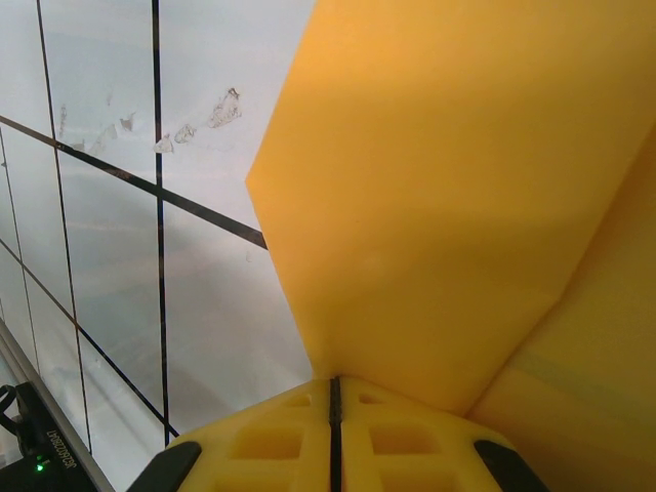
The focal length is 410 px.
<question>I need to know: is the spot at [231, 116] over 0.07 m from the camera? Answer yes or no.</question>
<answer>Yes</answer>
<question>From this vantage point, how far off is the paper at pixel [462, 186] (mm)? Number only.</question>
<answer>65</answer>
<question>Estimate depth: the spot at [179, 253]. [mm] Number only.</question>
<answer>133</answer>
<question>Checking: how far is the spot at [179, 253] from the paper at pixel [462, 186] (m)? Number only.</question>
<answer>0.099</answer>
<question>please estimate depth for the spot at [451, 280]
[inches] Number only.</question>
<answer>2.8</answer>
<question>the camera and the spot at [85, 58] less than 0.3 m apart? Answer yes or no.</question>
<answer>Yes</answer>
